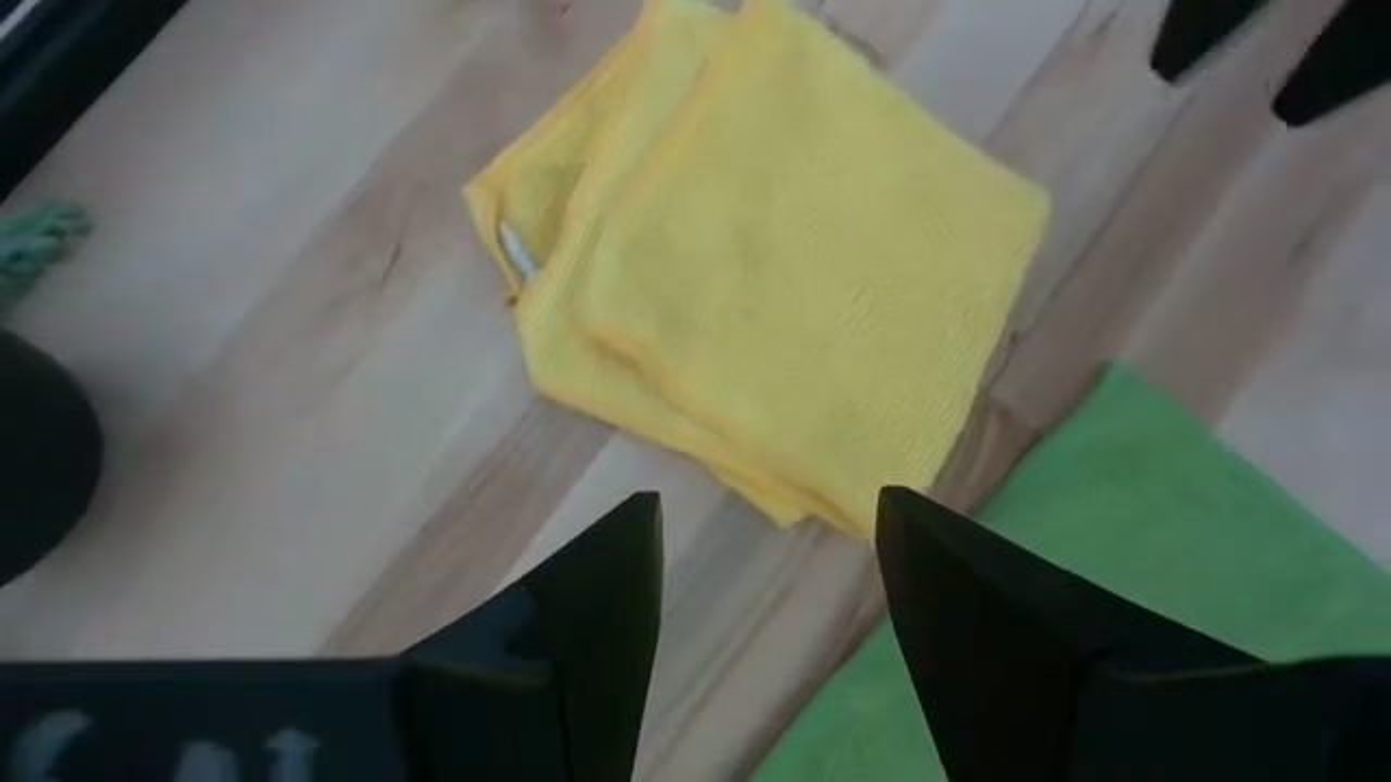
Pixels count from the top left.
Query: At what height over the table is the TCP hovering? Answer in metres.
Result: 0.139 metres
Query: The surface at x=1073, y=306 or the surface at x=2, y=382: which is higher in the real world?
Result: the surface at x=2, y=382
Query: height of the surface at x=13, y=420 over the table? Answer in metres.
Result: 0.049 metres
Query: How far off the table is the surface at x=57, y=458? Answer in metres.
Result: 0.029 metres
